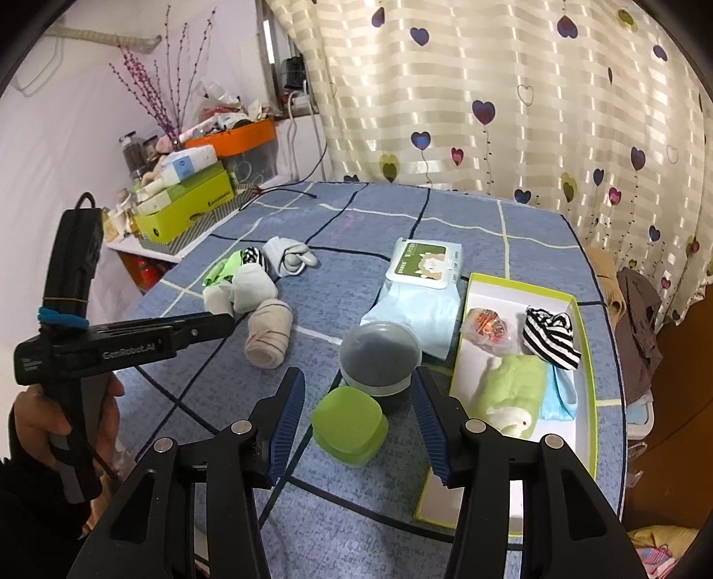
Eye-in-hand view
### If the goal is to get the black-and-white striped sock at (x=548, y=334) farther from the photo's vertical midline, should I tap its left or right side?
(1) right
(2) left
2

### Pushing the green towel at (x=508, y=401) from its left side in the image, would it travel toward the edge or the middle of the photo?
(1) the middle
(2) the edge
2

